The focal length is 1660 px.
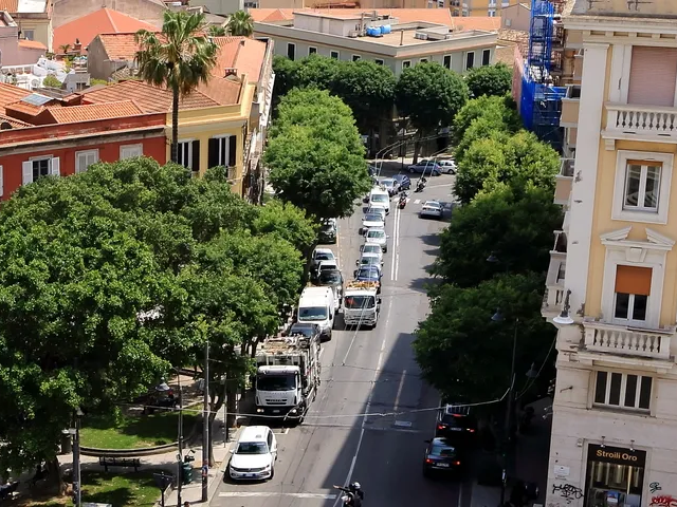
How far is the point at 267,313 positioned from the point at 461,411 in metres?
7.25

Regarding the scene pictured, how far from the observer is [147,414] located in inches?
2318

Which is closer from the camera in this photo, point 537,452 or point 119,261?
point 119,261

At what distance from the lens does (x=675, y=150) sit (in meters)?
42.5

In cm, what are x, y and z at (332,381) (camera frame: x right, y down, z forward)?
(-25, 498, 6483)

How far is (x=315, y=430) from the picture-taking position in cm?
5868

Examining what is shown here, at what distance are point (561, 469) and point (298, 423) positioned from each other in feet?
51.2

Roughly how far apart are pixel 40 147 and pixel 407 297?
19524 millimetres

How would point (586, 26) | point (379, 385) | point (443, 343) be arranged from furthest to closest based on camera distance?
point (379, 385)
point (443, 343)
point (586, 26)

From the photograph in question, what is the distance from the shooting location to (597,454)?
149ft

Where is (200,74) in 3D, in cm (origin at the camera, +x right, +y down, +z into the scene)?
(-612, -799, 7374)

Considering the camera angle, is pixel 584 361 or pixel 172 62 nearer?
pixel 584 361

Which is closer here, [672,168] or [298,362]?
[672,168]

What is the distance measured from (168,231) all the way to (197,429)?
7.39 meters

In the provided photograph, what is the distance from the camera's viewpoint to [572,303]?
44.2 m

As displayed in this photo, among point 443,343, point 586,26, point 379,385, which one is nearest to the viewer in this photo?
point 586,26

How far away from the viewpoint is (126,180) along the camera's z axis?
197ft

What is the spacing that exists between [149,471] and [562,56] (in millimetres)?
25211

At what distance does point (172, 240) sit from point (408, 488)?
36.4ft

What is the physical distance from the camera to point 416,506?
168 ft

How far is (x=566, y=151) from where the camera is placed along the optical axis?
5553cm

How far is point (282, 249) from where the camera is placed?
6181 centimetres

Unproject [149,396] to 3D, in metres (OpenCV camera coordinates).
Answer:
(-6.73, 5.15, 59.16)
